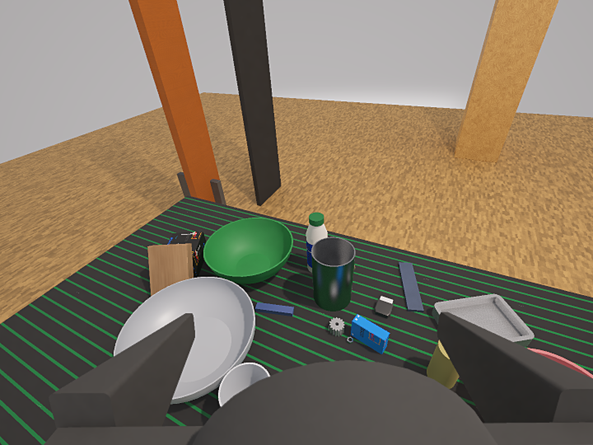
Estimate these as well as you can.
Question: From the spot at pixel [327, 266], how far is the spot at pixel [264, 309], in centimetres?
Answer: 16.1 centimeters

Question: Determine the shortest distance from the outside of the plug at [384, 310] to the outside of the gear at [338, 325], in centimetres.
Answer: 6.5 centimeters

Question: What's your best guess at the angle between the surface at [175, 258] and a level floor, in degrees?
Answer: 56°

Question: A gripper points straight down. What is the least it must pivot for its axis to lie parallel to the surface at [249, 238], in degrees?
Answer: 40°

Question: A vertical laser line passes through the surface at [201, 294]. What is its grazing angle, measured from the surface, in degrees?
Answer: 42°

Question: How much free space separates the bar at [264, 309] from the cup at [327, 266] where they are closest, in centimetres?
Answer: 4.4 centimeters

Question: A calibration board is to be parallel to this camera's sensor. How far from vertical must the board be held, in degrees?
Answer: 36°

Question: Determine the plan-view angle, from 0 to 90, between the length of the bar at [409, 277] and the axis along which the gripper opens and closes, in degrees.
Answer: 81°

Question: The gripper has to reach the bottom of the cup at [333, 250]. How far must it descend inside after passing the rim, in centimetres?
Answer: 11.3 centimeters

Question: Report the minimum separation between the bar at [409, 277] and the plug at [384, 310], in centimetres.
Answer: 2.5 centimeters

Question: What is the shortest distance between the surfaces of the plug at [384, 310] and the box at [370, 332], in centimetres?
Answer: 4.5 centimeters

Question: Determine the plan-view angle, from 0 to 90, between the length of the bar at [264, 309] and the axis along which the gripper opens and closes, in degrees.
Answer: 12°

